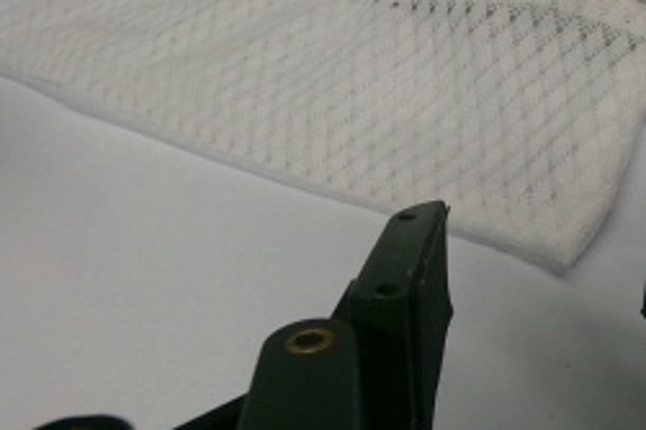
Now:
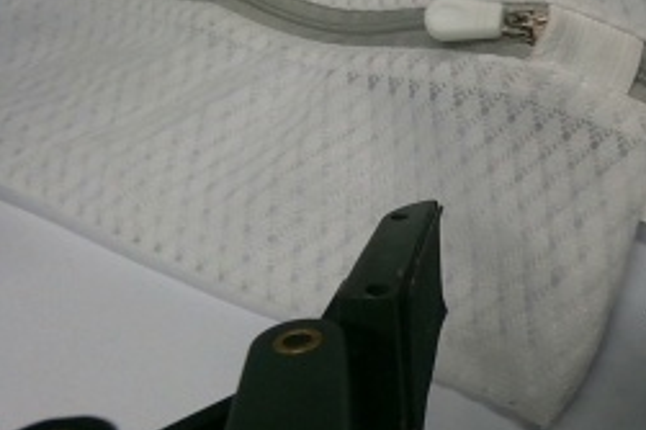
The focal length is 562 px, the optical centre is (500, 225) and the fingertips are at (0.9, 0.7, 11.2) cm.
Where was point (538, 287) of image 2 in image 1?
[559, 155]
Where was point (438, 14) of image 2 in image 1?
out of view
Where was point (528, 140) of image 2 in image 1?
[550, 40]
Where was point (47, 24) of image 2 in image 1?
out of view
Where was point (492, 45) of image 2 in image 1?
out of view
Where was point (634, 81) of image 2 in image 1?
out of view
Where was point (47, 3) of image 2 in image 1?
out of view
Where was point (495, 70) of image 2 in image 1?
out of view
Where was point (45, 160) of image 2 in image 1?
[134, 80]
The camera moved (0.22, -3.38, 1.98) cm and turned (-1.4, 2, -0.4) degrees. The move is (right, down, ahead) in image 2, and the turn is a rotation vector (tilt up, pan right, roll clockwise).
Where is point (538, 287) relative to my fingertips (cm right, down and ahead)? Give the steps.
Same point in image 1: (559, 155)
Lens distortion: small
Without the rotation = (559, 155) rotated by (1.4, -2, 0.4) degrees = (540, 142)
Shift in y = 142 − 287 = -145 px
Pixels from centre = 142 − 225 = -83 px
Depth = (focal length × move down − pixels from centre × move ahead) ÷ shift = (562 × (-3.38) − (-83) × 1.98) ÷ (-145) = (-1899.56 − (-164.34)) ÷ (-145) = -1735.22 ÷ (-145) = 12.0 cm
Right of the camera = (x − centre x) × depth ÷ focal length = (538 − 500) × 12.0 ÷ 562 = 0.8 cm
Down from the camera = (y − centre y) × depth ÷ focal length = (287 − 225) × 12.0 ÷ 562 = 1.3 cm
From the fingertips = (right, down, depth) − fingertips = (0.8, 1.3, 12.0) − (0.9, 0.7, 11.2) = (-0.1, 0.6, 0.8) cm
Between the fingers? maybe
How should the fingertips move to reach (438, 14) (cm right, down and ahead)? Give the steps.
Same point in image 1: out of view, so can't triangulate
Estimated depth ≈ 14.7 cm
Right of the camera = (x − centre x) × depth ÷ focal length = (438 − 500) × 14.7 ÷ 562 = -1.6 cm
Down from the camera = (y − centre y) × depth ÷ focal length = (14 − 225) × 14.7 ÷ 562 = -5.5 cm
From the fingertips = (right, down, depth) − fingertips = (-1.6, -5.5, 14.7) − (0.9, 0.7, 11.2) = (-2.5, -6.2, 3.5) cm
Between the fingers? no
